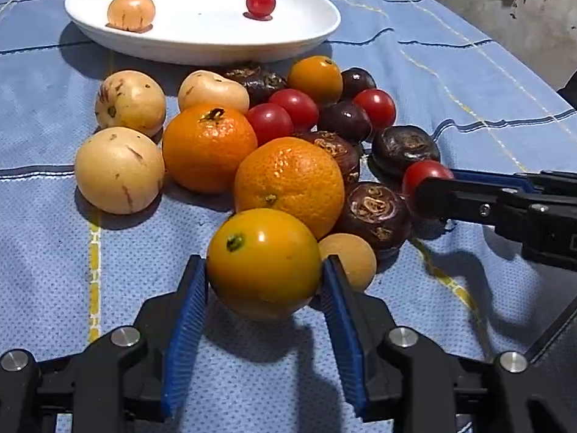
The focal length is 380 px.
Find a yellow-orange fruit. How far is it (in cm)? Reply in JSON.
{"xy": [262, 259], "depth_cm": 10.4}
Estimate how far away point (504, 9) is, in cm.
129.0
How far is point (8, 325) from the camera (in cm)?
11.4
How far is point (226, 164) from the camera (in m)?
0.17
